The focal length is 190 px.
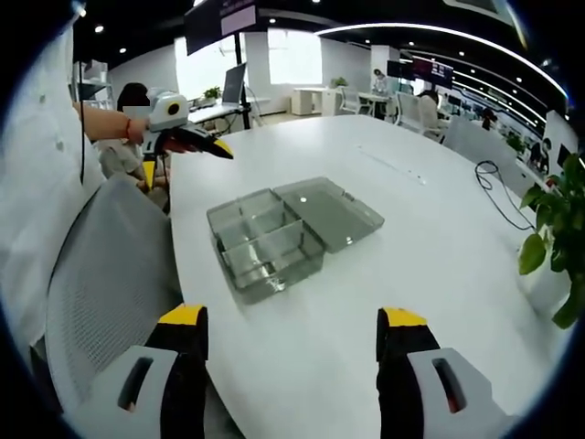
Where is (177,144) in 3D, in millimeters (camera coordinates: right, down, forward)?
(-216, -149, 294)

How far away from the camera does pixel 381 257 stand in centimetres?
26.0

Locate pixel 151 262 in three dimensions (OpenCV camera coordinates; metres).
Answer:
(-0.225, 0.063, 0.242)

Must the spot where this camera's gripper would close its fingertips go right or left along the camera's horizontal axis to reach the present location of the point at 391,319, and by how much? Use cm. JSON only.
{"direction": "right", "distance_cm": 7.0}

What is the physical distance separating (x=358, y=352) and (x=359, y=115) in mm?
1299

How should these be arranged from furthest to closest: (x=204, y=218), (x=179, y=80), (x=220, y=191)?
(x=179, y=80), (x=220, y=191), (x=204, y=218)

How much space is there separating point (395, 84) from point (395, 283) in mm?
4026

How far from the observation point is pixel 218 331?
188 millimetres

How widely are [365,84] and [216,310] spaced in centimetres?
693.4

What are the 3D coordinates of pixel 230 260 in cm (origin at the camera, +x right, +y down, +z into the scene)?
(-7.6, 4.5, 22.4)

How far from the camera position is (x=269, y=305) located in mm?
216

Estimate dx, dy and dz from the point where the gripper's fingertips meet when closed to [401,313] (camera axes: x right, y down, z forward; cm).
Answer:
(8.2, 0.9, -0.2)

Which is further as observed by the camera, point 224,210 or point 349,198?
point 349,198

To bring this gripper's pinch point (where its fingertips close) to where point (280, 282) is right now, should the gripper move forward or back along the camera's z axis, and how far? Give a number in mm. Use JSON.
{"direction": "forward", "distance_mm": 88}

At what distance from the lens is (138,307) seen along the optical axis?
165 millimetres

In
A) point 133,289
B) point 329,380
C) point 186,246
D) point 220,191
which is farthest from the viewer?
point 220,191

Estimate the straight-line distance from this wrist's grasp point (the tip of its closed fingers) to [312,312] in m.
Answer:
0.094

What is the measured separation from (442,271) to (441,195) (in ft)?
0.836

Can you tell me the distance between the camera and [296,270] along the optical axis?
0.214 m

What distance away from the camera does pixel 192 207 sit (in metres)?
0.373

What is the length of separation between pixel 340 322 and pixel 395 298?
0.262 feet

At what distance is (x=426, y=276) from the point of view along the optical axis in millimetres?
226

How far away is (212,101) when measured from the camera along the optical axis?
2.408m

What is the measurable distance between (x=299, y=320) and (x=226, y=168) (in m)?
0.444

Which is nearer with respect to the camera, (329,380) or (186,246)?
(329,380)

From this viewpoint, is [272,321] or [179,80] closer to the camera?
[272,321]

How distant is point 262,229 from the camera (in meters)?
0.296
